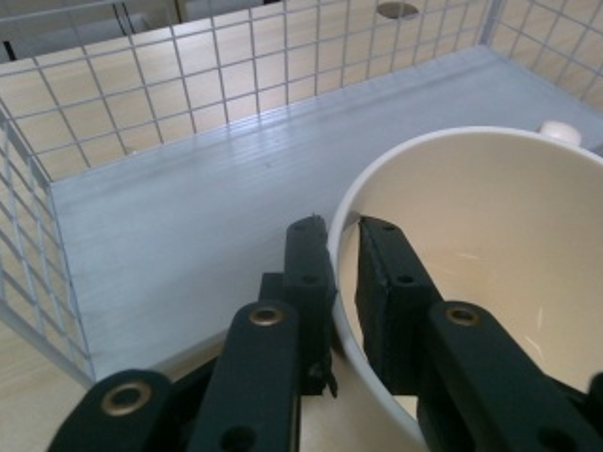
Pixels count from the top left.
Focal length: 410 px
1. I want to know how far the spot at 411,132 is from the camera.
30.6 cm
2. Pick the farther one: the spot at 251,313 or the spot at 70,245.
the spot at 70,245
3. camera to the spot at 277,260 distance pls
23.0 cm
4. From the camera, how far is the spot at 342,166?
28.0 cm
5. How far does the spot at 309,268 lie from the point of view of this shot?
8.6 cm
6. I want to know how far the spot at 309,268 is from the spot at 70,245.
19.9 cm
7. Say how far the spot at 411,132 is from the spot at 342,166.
6.7 cm
